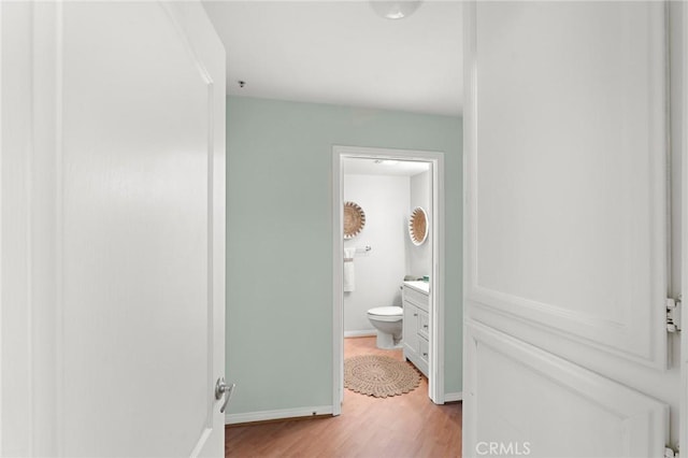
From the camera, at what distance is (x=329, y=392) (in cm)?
273

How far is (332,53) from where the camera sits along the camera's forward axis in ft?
6.54

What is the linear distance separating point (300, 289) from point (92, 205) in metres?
2.33

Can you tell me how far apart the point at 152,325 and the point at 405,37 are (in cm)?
185

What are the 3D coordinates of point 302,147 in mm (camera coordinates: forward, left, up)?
(2717, 332, 651)

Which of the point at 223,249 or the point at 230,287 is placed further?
the point at 230,287

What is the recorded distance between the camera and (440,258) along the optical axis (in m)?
2.94

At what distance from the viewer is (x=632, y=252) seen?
1.96 ft

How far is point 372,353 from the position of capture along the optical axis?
4.15m

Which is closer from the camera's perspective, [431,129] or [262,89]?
[262,89]

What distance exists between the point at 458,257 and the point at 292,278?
4.78ft

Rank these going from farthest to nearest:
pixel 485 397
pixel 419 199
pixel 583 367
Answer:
pixel 419 199
pixel 485 397
pixel 583 367

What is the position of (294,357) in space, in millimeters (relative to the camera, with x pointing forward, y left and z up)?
(2695, 398, -1022)

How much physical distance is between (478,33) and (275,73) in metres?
1.54

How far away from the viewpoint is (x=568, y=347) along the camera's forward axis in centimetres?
74

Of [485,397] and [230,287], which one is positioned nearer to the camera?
[485,397]

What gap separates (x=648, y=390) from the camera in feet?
1.93

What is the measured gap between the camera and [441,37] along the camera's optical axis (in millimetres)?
1823

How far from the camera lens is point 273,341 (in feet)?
8.75

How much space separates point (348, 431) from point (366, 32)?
2.61 metres

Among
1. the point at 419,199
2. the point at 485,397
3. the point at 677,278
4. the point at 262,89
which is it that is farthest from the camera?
the point at 419,199

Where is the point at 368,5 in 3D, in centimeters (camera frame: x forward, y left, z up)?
(158, -11, 104)

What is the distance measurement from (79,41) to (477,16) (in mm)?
1094
